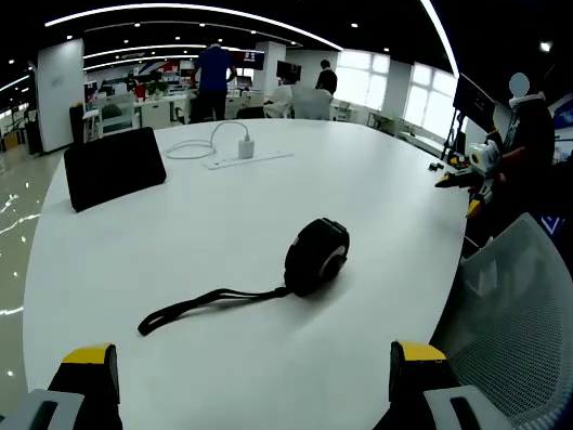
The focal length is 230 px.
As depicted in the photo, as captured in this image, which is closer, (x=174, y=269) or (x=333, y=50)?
(x=174, y=269)

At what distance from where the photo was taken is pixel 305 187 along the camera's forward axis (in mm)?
547

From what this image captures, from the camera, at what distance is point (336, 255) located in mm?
262

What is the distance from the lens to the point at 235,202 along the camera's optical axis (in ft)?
1.449

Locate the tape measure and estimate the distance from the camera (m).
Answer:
(315, 253), 0.247 m

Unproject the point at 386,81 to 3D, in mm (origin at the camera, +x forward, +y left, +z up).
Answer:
(4912, -2667, 3501)

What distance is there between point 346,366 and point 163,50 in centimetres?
750.7

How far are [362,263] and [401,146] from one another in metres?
1.405

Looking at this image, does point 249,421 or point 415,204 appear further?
point 415,204

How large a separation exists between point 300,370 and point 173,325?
0.144 meters

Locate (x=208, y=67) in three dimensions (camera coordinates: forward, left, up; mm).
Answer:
(2532, 982, 2019)

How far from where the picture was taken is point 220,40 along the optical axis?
5.251 metres

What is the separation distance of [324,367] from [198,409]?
0.437 ft

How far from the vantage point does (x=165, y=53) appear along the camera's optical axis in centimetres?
481.2

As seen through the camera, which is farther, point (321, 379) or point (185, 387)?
point (321, 379)

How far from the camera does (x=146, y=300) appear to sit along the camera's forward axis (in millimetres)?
226

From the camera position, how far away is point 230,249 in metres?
0.329

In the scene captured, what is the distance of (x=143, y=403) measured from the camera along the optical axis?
0.416 ft
